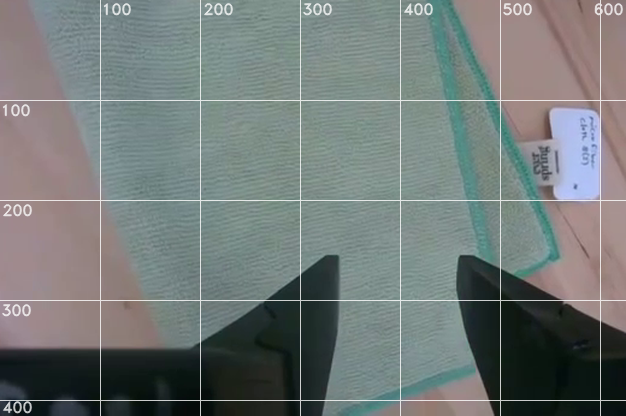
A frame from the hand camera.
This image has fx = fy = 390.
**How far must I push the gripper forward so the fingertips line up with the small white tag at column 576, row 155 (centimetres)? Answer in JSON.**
{"value_cm": 11.1}

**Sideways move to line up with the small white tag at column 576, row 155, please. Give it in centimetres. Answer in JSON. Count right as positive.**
{"right_cm": 10.5}

